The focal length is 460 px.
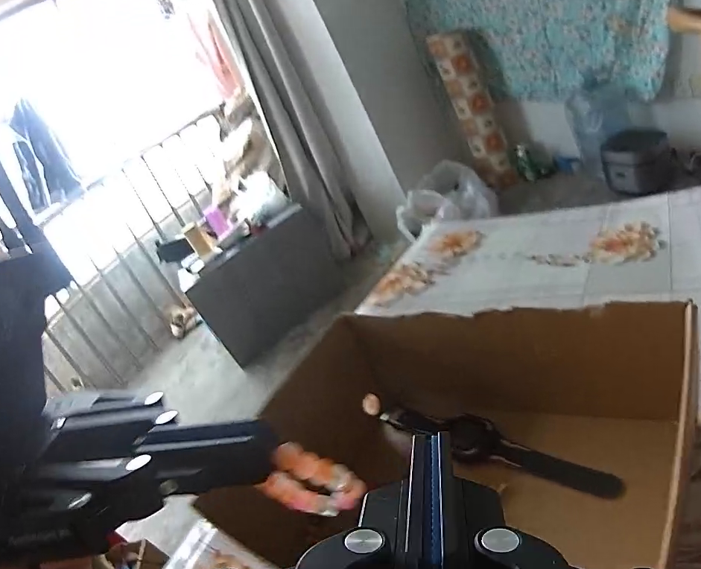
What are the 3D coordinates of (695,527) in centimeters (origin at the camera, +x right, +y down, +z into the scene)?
(20.6, 14.7, 19.0)

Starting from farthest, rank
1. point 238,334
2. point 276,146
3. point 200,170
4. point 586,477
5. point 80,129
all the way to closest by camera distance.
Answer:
point 200,170 > point 80,129 > point 276,146 > point 238,334 > point 586,477

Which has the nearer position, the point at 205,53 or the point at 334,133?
the point at 334,133

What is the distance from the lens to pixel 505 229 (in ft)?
2.201

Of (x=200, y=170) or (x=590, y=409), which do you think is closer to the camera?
(x=590, y=409)

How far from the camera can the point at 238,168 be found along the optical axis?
80.88 inches

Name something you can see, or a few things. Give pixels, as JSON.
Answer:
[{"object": "beaded bracelet", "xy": [312, 482]}]

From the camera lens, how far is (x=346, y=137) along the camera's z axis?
189.1 cm

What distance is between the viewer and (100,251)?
2.297 metres

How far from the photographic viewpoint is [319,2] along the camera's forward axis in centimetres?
157.6

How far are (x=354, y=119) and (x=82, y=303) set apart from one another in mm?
1712

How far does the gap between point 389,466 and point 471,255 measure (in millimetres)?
368

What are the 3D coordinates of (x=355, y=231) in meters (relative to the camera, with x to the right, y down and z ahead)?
(0.021, -0.242, 2.108)

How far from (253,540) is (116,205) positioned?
98.20 inches

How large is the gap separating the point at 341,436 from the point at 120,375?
2373 mm

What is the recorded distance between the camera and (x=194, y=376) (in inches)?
75.70

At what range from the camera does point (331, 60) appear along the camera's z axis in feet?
5.531

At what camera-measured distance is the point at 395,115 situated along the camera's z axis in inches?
73.95
